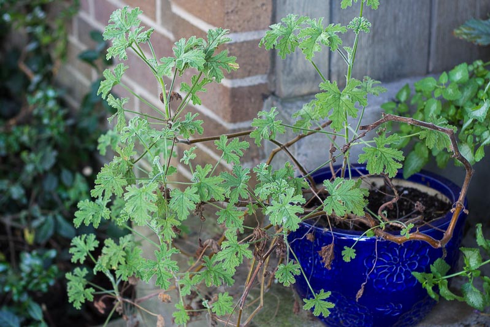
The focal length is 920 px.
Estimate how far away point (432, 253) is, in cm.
143.6
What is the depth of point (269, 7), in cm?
162.4
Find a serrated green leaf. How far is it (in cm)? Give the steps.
Location: (340, 102)
Opposite edges: (321, 115), (361, 88)
Size in pixels = sqrt((361 - 321)**2 + (115 - 88)**2) = 48 px
Actual size ~ 6.8 cm
Depth = focal length * actual size / size in pixels = 920 * 6.8 / 48 = 130.3 cm
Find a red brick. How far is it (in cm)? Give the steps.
Location: (235, 101)
Opposite edges: (202, 102), (263, 100)
Size in pixels = sqrt((263 - 202)**2 + (102 - 100)**2) = 61 px
Actual size ~ 11.1 cm
Depth = focal length * actual size / size in pixels = 920 * 11.1 / 61 = 167.4 cm
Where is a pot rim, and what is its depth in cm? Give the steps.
Location: (416, 178)
Opposite edges: (300, 223), (466, 197)
Size in pixels = sqrt((466 - 300)**2 + (223 - 197)**2) = 168 px
Actual size ~ 28.5 cm
Depth = focal length * actual size / size in pixels = 920 * 28.5 / 168 = 156.1 cm
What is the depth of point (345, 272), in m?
1.418
